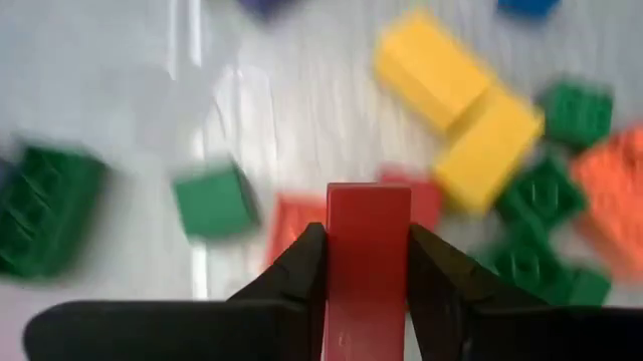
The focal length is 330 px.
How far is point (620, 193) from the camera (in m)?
0.159
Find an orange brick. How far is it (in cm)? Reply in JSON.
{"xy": [608, 168], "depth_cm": 16.1}
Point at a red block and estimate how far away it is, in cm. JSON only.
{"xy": [369, 207], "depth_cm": 8.6}
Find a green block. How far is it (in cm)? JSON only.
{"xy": [217, 210], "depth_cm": 14.5}
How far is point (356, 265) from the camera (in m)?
0.087
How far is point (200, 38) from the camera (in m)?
0.200
